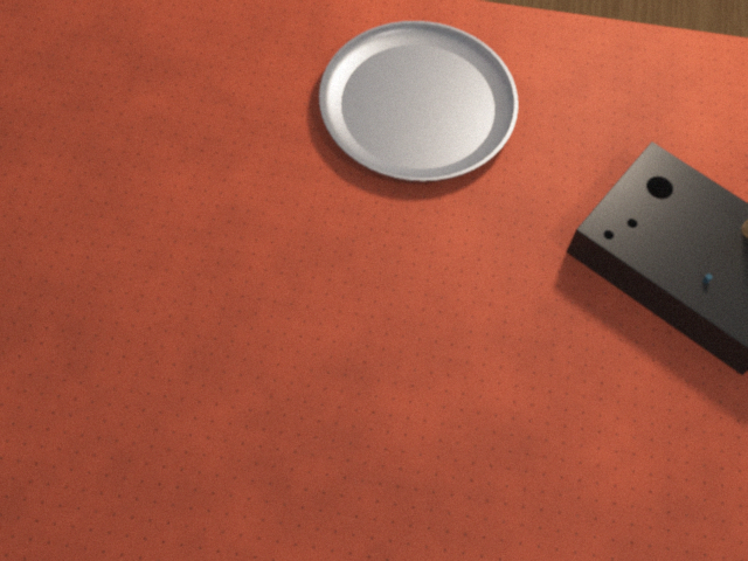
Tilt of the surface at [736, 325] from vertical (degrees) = 90 degrees
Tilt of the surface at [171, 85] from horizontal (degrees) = 0 degrees
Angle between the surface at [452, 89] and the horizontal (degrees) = 0 degrees
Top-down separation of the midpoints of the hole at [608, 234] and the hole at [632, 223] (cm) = 2.1 cm
